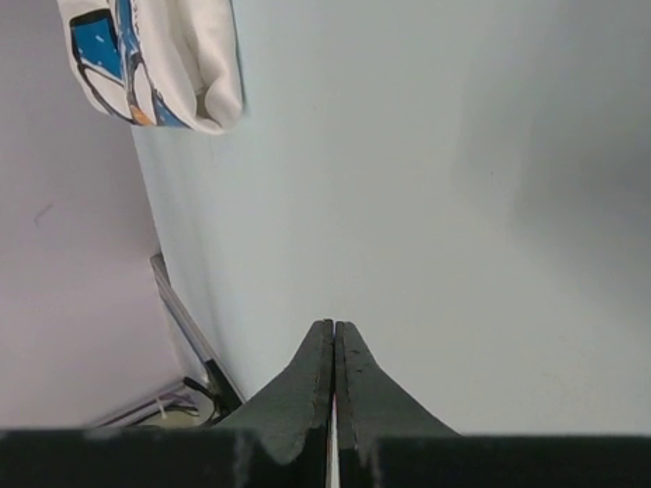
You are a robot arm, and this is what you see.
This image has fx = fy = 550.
What's the camera depth reading for the spot at pixel (524,188) (centimeters)? A rough figure will do.
Answer:
I'd estimate 17 centimetres.
How far apart, point to point, are the spot at pixel (535,411) and the spot at pixel (567,358) (centimeters)? A rough figure will do.
Answer:
Around 3 centimetres, point to point.
I need to know: is the spot at pixel (72,128) over 97 centimetres from the camera? Reply YES or NO.
Answer:
NO.
